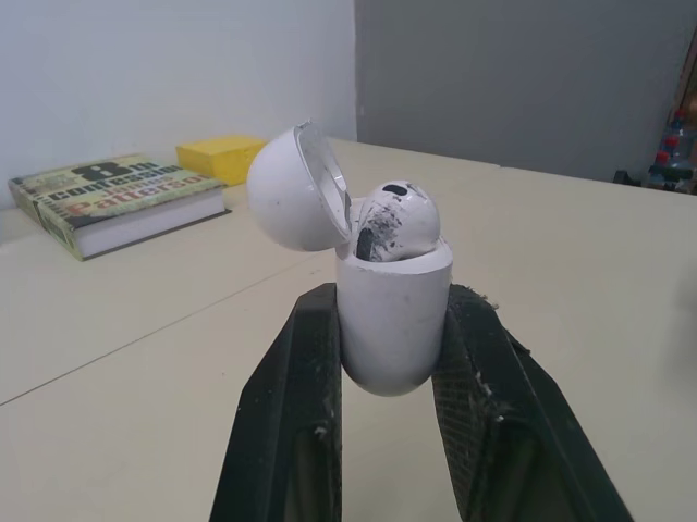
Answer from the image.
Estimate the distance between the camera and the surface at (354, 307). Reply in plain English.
Its depth is about 7.2 cm.
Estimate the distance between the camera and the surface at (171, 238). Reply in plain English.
Its depth is about 43.4 cm.
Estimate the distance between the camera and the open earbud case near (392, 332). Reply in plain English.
Its depth is about 7.1 cm.
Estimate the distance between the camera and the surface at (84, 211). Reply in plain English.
Its depth is about 41.7 cm.
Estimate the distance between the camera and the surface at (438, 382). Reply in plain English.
Its depth is about 8.1 cm.
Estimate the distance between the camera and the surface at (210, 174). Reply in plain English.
Its depth is about 56.5 cm.
